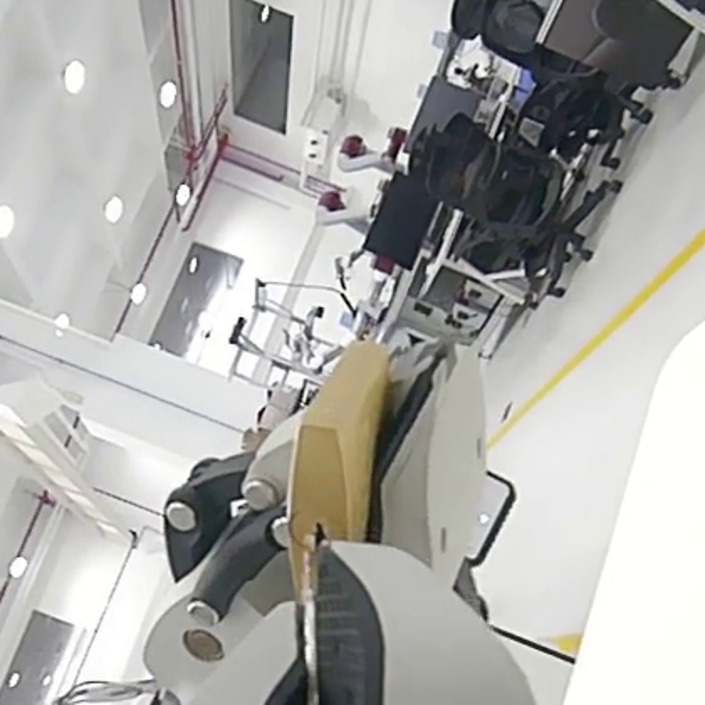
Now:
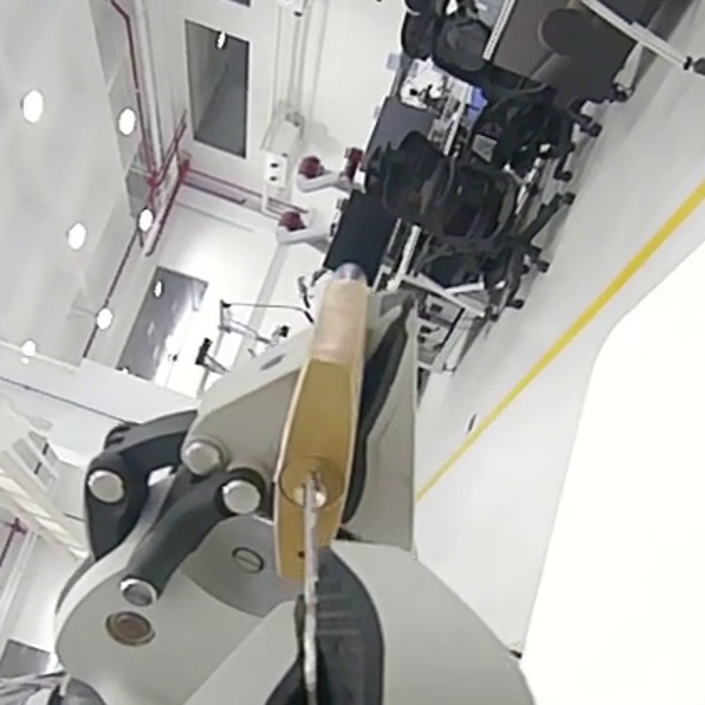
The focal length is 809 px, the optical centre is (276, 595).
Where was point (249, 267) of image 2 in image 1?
[285, 246]
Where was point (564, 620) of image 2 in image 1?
[622, 624]
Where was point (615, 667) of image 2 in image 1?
[661, 682]
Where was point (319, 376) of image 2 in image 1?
moved
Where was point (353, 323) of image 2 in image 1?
moved
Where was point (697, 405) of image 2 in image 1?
out of view
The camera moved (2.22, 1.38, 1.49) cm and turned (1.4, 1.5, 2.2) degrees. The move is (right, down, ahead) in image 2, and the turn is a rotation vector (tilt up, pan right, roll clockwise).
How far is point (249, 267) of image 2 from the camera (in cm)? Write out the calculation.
Same point in image 1: (285, 246)
Lens distortion: small
With the camera's turn undone = (285, 246) rotated by (-1.4, -1.5, -2.2) degrees = (251, 269)
Parallax in x = 251 - 249 = 2 px, too small to triangulate
Depth ≈ 749.0 cm
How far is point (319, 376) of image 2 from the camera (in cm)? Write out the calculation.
Same point in image 1: it moved, so can't triangulate
Depth ≈ 16.9 cm
